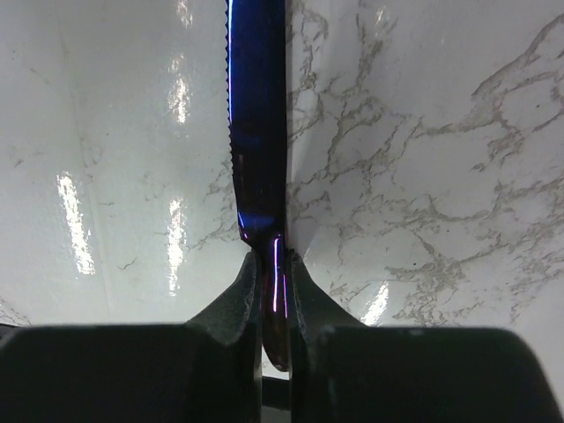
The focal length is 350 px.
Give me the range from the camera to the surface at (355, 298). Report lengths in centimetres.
approximately 16.3 cm
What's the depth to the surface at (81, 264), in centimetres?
approximately 16.6 cm
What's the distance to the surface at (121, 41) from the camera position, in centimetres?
approximately 10.2 cm
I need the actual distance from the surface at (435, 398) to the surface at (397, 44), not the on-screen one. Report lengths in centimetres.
approximately 9.4 cm
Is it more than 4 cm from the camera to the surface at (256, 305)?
yep
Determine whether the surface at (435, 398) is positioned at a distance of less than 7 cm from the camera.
yep
